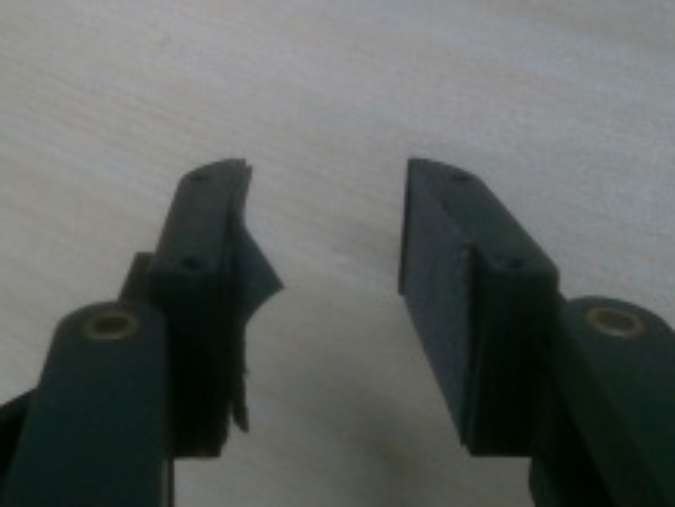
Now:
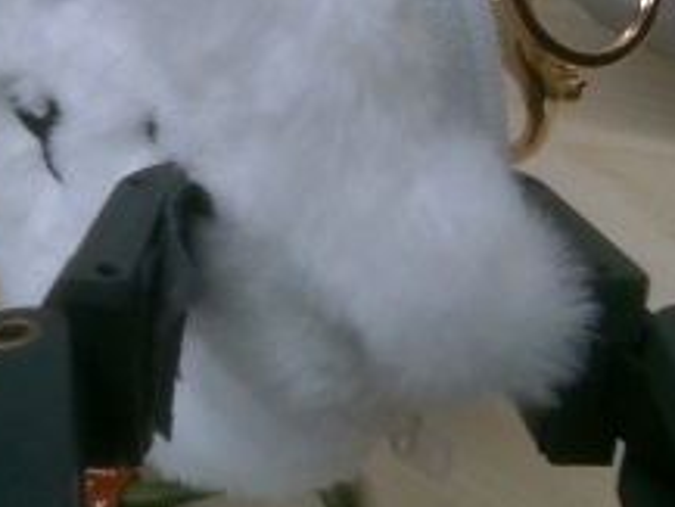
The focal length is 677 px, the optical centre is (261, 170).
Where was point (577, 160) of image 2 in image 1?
out of view
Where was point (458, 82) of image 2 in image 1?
out of view
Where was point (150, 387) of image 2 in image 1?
on the gripper
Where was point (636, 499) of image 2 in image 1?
on the gripper
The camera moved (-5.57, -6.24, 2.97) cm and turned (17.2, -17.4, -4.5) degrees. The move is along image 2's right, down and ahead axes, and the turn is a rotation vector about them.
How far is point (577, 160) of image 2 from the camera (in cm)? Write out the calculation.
Same point in image 1: out of view, so can't triangulate
Depth ≈ 17.7 cm
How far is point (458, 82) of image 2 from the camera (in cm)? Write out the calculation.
Same point in image 1: out of view, so can't triangulate
Depth ≈ 8.2 cm
